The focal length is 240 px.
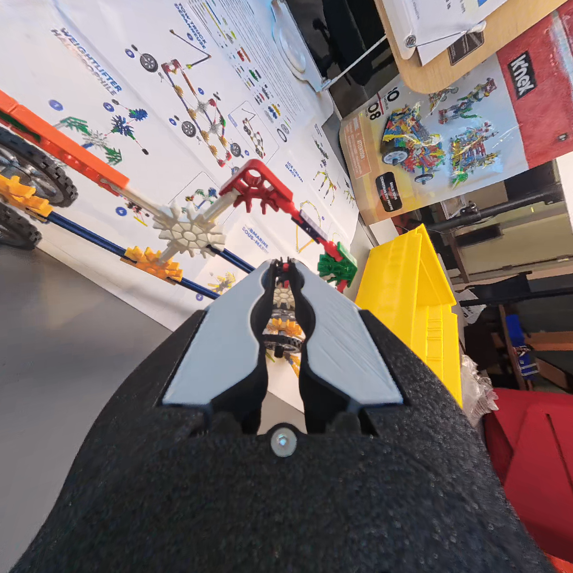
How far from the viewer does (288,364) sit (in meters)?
0.267

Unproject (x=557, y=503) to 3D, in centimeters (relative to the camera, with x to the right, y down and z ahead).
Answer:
(57.3, 45.7, 50.8)

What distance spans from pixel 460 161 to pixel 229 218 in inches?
15.09

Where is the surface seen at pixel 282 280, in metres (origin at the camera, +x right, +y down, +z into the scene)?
(-0.002, -0.003, 0.148)

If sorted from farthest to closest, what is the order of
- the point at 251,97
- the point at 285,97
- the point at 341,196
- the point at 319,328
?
1. the point at 341,196
2. the point at 285,97
3. the point at 251,97
4. the point at 319,328

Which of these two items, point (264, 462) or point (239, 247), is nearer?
point (264, 462)

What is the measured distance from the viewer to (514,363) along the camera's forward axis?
7.825ft

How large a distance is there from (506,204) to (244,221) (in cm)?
61.8

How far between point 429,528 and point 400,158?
50.3cm

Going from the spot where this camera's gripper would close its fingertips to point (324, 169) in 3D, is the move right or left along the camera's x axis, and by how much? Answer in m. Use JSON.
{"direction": "right", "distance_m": 0.065}

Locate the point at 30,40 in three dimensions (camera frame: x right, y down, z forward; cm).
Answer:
(-16.5, -15.9, 15.5)

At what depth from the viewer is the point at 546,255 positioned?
373.2cm

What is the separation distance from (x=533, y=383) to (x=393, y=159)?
157.76 inches

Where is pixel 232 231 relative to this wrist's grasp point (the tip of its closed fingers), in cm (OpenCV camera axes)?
(-5.5, -4.2, 9.4)

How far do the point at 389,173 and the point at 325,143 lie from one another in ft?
0.420

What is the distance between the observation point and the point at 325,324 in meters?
0.088

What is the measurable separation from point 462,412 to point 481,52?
0.475 meters

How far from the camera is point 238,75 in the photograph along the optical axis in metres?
0.296

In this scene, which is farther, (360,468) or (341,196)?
(341,196)

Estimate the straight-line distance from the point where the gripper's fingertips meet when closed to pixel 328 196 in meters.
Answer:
0.290

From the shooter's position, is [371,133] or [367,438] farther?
[371,133]

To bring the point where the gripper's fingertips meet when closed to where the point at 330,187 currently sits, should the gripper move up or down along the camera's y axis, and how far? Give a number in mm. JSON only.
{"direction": "up", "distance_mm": 155}

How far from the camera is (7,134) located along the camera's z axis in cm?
9.5

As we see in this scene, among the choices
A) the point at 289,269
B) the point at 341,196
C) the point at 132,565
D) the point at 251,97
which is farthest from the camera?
the point at 341,196

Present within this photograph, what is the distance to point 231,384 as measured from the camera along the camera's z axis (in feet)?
0.219

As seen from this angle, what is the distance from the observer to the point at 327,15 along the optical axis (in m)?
1.436

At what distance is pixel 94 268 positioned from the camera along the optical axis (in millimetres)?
158
